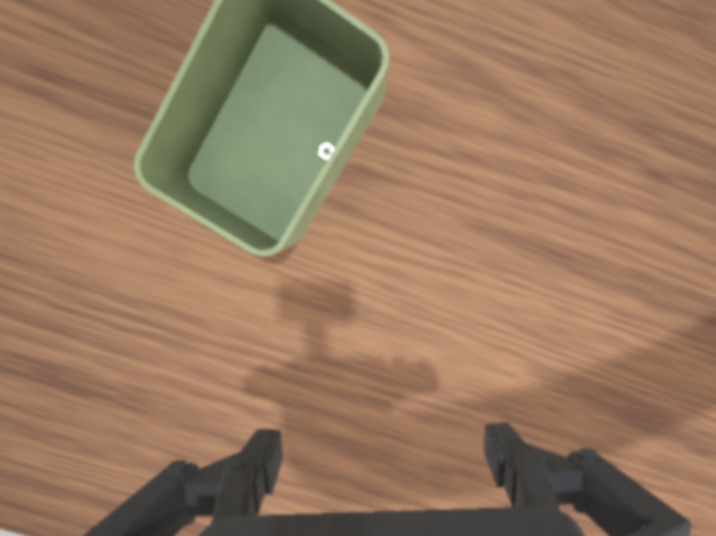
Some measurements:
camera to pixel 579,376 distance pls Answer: about 389 millimeters
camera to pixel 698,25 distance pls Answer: about 359 millimeters
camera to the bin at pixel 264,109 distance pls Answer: about 371 millimeters
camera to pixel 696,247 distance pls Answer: about 375 millimeters
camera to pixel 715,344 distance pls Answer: about 383 millimeters
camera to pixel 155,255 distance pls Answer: about 388 millimeters
